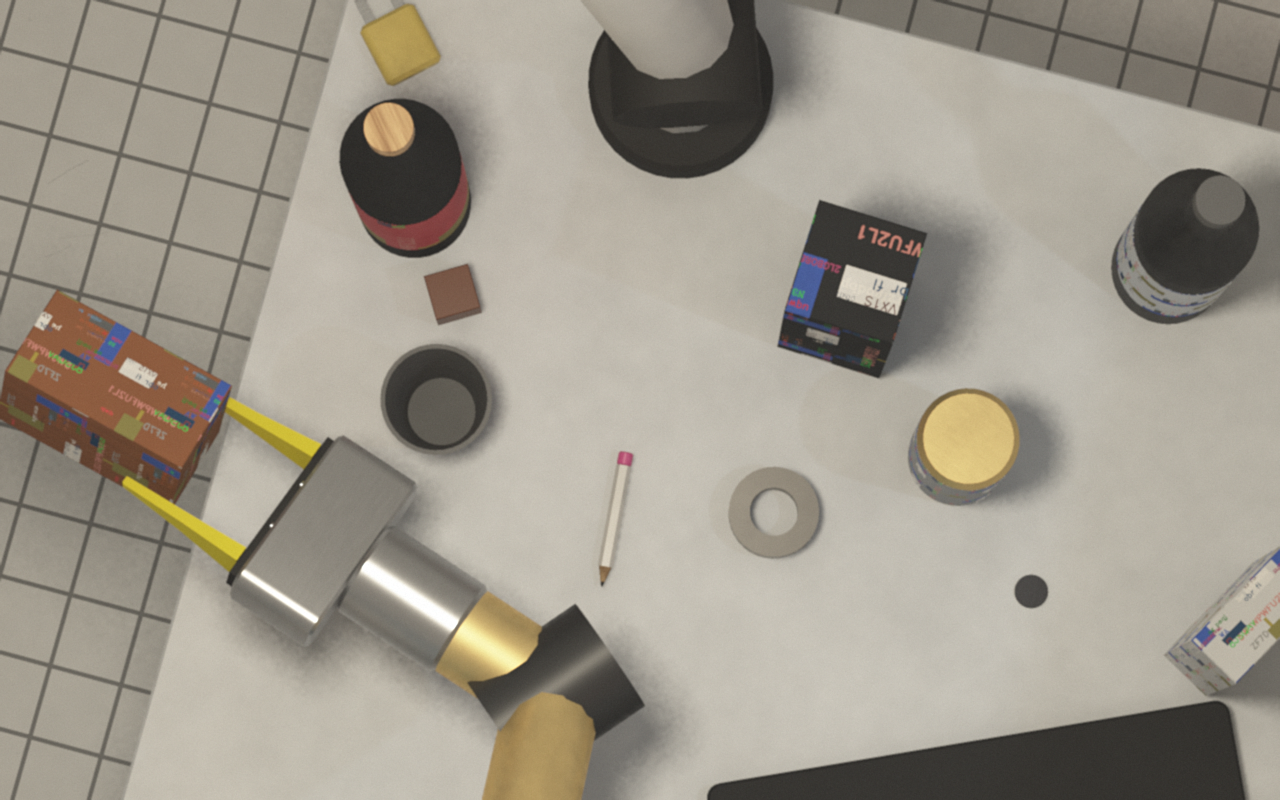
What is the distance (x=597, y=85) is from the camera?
3130 mm

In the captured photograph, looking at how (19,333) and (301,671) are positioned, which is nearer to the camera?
(301,671)

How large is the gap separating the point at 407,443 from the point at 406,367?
5.5 centimetres

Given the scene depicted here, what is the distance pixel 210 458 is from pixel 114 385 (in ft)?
3.004

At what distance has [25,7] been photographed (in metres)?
3.874

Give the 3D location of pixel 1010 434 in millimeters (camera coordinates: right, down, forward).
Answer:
(237, 22, 3015)

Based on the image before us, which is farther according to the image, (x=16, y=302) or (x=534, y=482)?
(x=16, y=302)

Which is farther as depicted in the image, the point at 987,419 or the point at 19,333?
the point at 19,333

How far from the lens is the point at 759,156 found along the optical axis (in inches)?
124.39

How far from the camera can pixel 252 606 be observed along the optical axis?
2.923 metres

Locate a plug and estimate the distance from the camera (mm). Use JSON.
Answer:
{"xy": [398, 42], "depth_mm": 3156}

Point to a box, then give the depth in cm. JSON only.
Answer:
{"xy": [112, 399], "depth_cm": 291.5}

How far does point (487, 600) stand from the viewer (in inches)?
115.24

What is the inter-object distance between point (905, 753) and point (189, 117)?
3.425ft

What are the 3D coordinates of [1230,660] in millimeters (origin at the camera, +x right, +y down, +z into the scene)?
(371, 163, 2953)

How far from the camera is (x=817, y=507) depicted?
10.218ft

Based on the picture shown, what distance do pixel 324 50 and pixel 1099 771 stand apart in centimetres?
109.0

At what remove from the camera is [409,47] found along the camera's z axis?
3.155 m

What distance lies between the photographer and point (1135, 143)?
10.364ft
